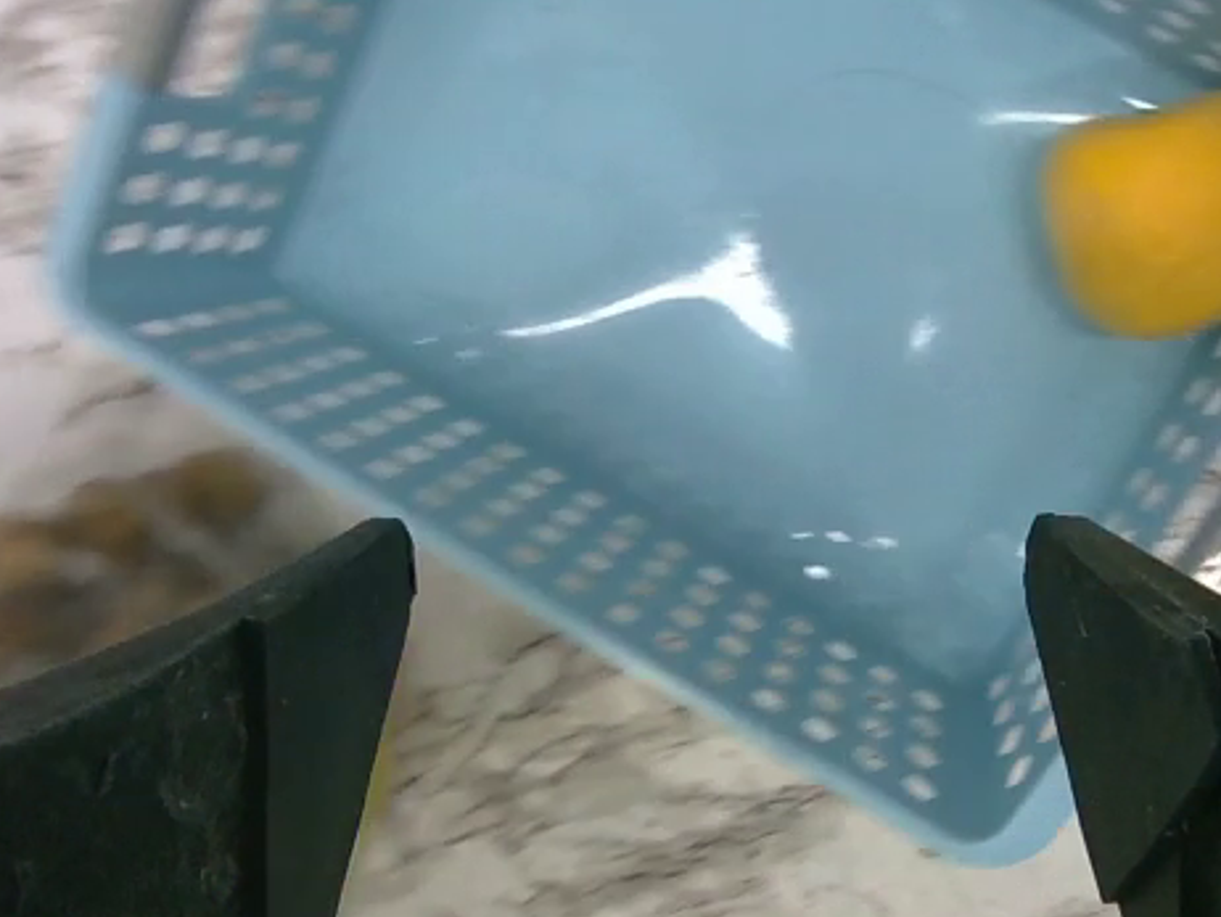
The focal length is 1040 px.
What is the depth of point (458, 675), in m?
0.364
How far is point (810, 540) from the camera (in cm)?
33.2
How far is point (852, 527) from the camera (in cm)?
32.9
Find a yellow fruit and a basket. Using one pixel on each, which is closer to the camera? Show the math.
Yellow fruit: pixel (1169, 204), depth ≈ 24.7 cm
Basket: pixel (593, 231), depth ≈ 32.5 cm
Compare the depths: 24.7 < 32.5
Answer: yellow fruit
